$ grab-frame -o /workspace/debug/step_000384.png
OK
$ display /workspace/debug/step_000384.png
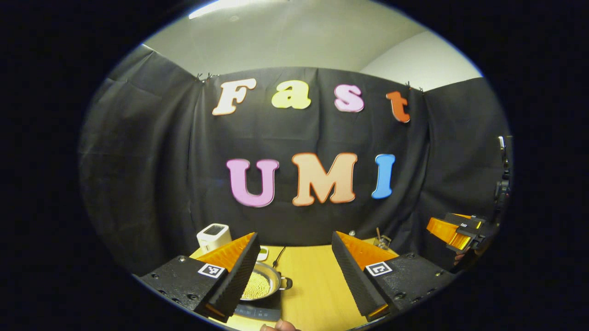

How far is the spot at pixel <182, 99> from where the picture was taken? 64.5 cm
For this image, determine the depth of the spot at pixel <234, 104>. 74.3 cm
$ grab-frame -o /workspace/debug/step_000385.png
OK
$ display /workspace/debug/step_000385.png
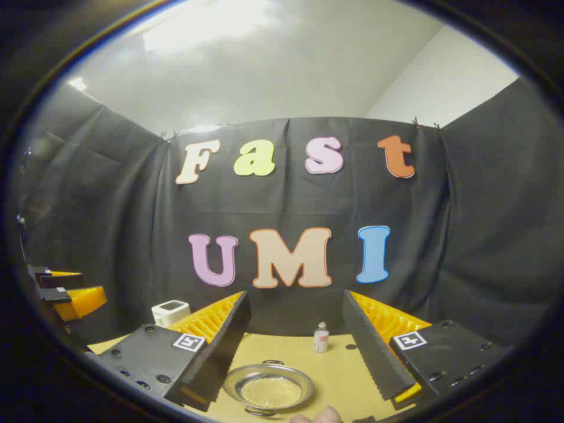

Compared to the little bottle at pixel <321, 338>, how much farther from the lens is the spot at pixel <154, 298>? 20.9 cm
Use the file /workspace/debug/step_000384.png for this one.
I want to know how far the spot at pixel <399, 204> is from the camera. 75.6 cm
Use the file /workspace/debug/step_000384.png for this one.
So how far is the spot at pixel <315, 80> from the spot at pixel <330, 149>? 48.4 cm
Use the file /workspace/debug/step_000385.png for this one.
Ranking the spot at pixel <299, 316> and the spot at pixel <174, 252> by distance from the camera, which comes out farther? the spot at pixel <174, 252>
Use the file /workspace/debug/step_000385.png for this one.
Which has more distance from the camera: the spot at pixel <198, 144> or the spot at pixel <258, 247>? the spot at pixel <198, 144>
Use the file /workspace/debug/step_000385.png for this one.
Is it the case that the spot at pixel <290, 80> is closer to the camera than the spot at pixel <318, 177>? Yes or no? no
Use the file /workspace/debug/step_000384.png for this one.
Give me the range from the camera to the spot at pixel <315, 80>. 73.1 cm
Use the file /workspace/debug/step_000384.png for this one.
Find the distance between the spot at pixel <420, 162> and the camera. 70.8 cm
